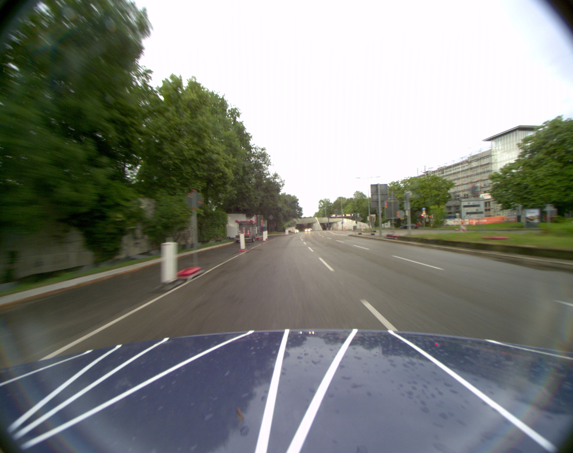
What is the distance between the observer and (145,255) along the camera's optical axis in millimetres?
12254

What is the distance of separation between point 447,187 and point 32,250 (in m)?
67.2

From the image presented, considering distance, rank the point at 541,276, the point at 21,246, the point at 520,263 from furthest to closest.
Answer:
the point at 21,246 → the point at 520,263 → the point at 541,276

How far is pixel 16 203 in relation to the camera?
22.8ft

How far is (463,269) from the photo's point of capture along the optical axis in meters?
7.57

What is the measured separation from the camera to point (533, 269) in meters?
6.97

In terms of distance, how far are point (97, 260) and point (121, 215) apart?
273cm

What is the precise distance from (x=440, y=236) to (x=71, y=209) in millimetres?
21925

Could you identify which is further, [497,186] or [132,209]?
[497,186]

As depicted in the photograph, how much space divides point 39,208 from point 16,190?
1050mm

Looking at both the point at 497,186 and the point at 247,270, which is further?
the point at 497,186

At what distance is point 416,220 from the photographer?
182 ft

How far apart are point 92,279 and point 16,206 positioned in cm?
376

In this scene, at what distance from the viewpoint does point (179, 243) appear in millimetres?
17280

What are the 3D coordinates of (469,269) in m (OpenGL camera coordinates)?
(6.74, -1.52, -7.44)

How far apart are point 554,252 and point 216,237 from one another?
25971 millimetres

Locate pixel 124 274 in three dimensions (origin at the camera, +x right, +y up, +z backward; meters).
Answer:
(-6.62, -1.87, -8.18)

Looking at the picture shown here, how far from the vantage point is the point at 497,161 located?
52.5 m

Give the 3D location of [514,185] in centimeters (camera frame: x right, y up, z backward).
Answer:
(3718, 701, -3301)

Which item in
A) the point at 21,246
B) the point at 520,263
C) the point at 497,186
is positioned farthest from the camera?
the point at 497,186

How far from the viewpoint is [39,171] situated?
7.11 m

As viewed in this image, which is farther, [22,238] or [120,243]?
[120,243]

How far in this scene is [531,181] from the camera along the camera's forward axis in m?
31.2
